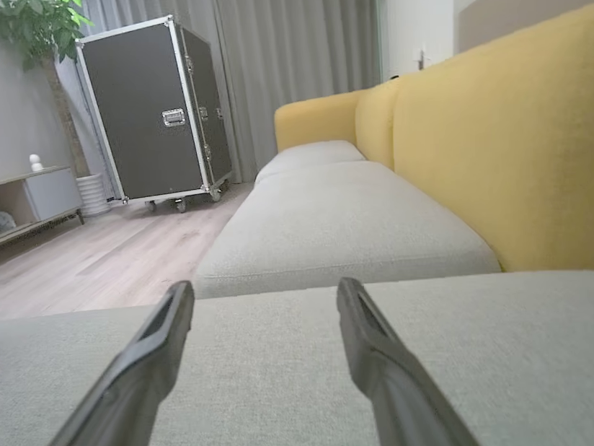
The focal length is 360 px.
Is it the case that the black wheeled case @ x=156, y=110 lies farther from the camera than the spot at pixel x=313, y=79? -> No.
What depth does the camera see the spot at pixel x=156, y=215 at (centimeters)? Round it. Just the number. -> 275
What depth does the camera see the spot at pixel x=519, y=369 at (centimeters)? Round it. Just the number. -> 27
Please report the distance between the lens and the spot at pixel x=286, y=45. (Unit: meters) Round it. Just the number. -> 3.41
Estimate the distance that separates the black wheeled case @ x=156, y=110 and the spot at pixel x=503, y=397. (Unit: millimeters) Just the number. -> 2681
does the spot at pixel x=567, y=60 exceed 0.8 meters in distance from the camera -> No.
